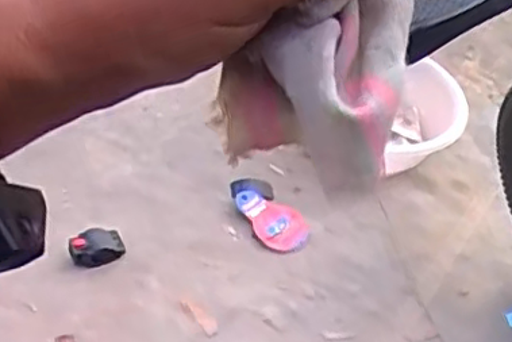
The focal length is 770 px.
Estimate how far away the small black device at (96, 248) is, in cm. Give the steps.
Endpoints: (67, 248), (125, 248)
Physical size ≈ 8.2 cm
Size in the image = 125 - 67 = 58 px
Depth = focal length * physical size / size in the image = 770 * 8.2 / 58 = 108.9 cm
